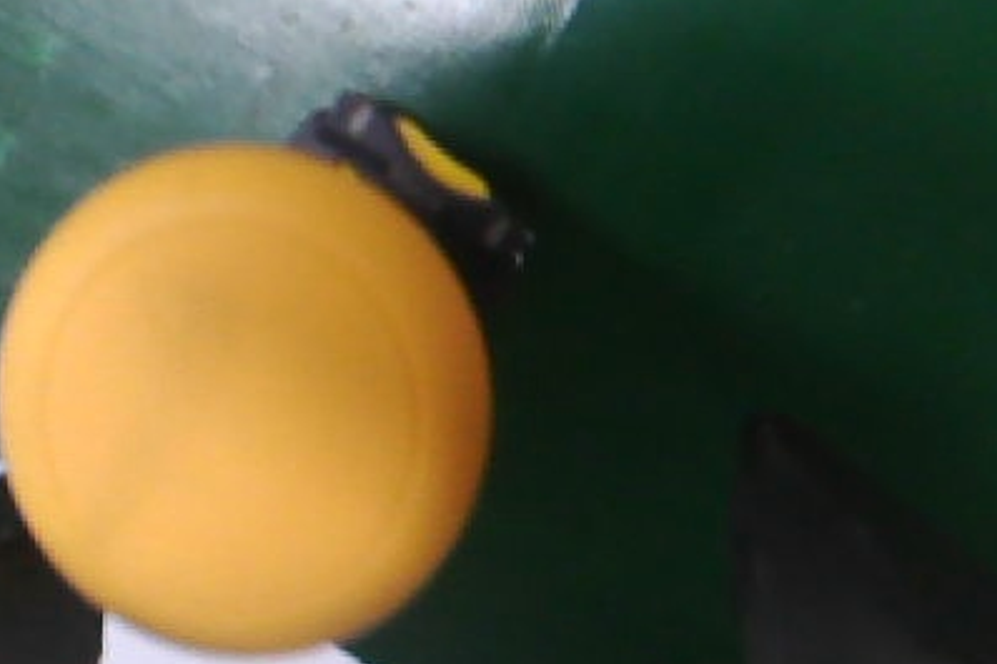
In the gripper frame, the vertical correction needed to align with the yellow button at (246, 414) is 3.1 centimeters up.
With the gripper as reference, the yellow button at (246, 414) sits to the left.
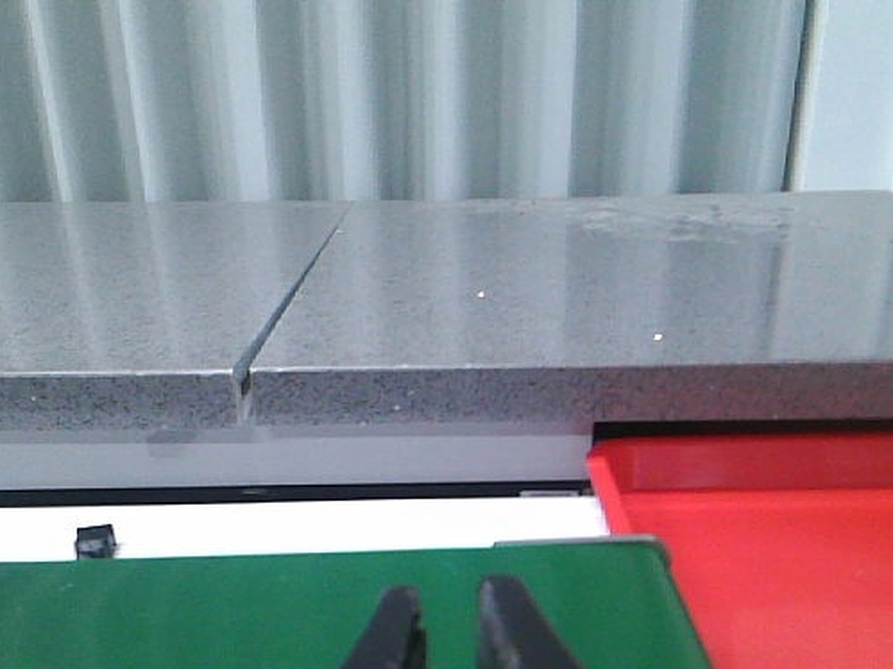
With the gripper as reference, the red tray at (850, 564) sits to the right.
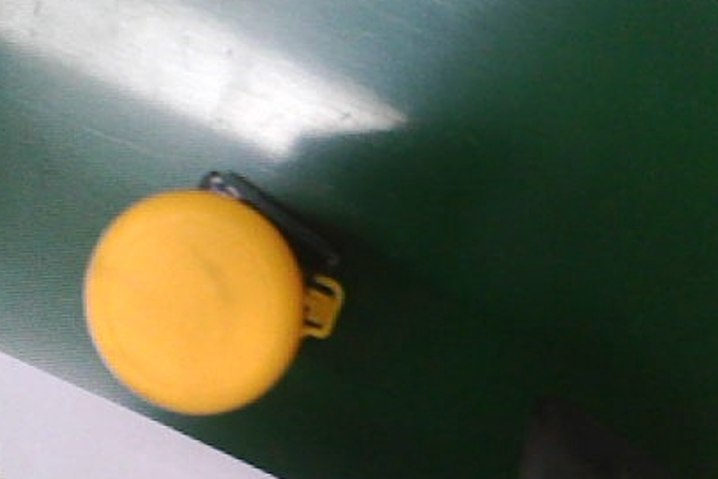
With the gripper as reference, the yellow button at (195, 281) sits to the left.
